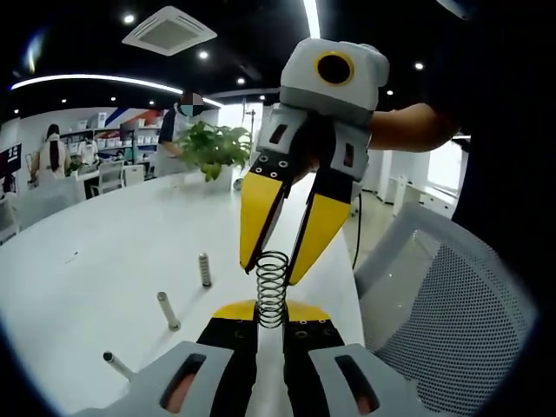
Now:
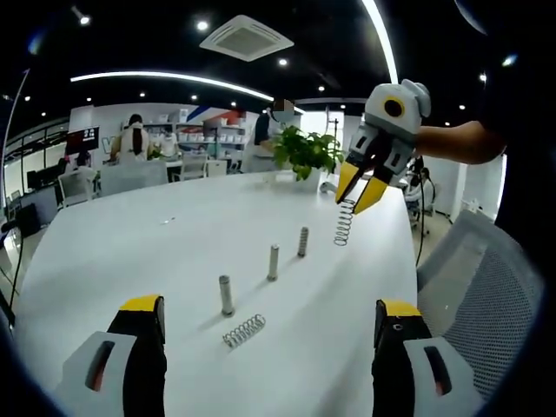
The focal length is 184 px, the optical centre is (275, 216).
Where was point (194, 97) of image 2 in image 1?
[113, 99]
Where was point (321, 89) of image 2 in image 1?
[241, 81]
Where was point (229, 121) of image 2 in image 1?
[147, 121]
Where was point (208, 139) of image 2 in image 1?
[126, 143]
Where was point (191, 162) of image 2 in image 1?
[108, 171]
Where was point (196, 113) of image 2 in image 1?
[115, 116]
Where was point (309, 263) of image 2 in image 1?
[217, 296]
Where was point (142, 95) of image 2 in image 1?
[63, 101]
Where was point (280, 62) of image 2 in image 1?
[201, 55]
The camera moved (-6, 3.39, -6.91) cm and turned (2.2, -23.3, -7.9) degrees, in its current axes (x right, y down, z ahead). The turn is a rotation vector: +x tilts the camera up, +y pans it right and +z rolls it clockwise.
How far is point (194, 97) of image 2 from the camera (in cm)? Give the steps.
In image 1: (113, 99)
Lens distortion: too large to triangulate
Depth by eye ≈ 387.9 cm
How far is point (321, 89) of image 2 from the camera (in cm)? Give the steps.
In image 1: (241, 81)
Lens distortion: too large to triangulate
Depth by eye ≈ 384.3 cm
